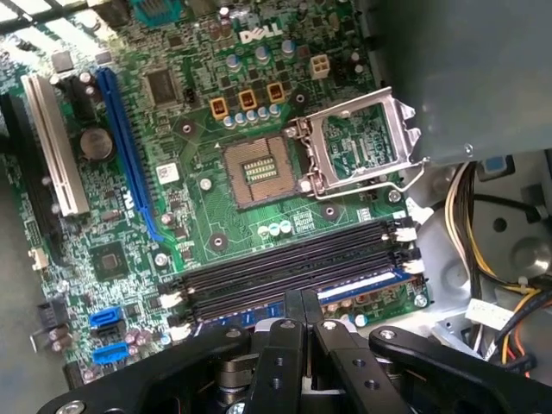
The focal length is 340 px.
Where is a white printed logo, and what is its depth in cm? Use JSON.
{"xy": [263, 32], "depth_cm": 21.4}
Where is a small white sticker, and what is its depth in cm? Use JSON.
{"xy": [484, 312], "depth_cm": 20.2}
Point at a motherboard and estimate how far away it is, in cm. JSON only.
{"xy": [177, 206], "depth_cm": 21.9}
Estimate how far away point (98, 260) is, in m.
0.219
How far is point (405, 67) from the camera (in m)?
0.192
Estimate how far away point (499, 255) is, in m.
0.235
